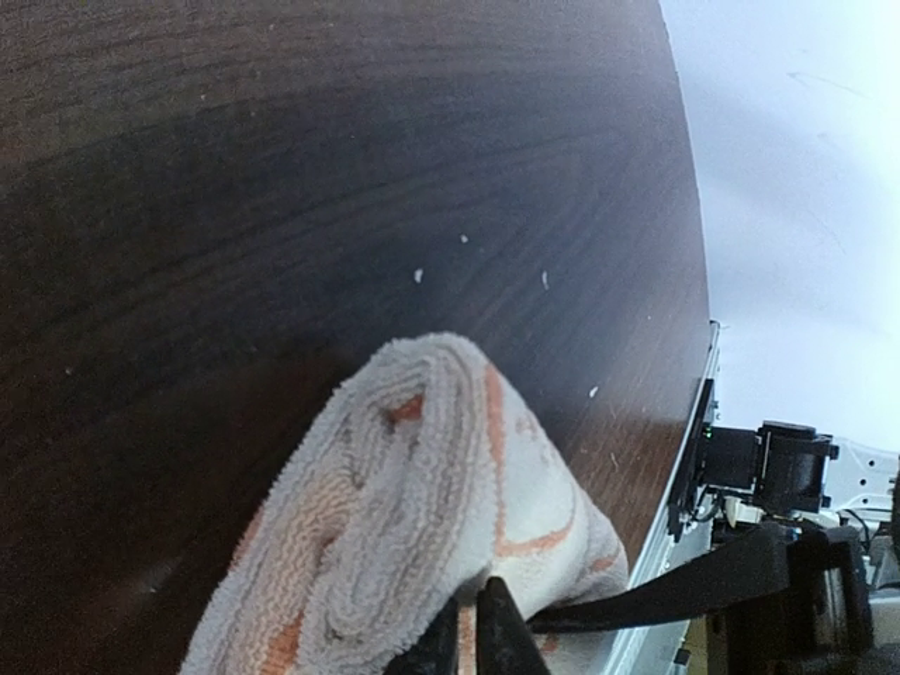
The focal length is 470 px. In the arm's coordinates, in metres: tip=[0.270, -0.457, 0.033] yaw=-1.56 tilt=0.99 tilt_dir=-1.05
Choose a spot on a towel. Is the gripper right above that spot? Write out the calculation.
Towel: at (426, 485)
Where the gripper would land: (383, 564)
Gap right in the image ≈ -0.020 m (measured in the arm's xy plane; from this camera angle, the point appears right of the landing spot)
Gap up in the image ≈ 0.031 m
Image right, in the arm's axes = (cos(yaw), sin(yaw)) = (cos(-1.56), sin(-1.56)) = (0.011, -1.000)
Image up, in the arm's axes = (-sin(yaw), cos(yaw)) = (1.000, 0.011)
Move = gap right · image right + gap up · image up = -0.020 · (0.011, -1.000) + 0.031 · (1.000, 0.011) = (0.031, 0.020) m
Goal = tip + move = (0.270, -0.457) + (0.031, 0.020) = (0.301, -0.437) m
Length of the move = √(0.031² + 0.020²) = 0.037 m
Lined up (within 0.02 m)? 0.037 ≥ 0.02, so no
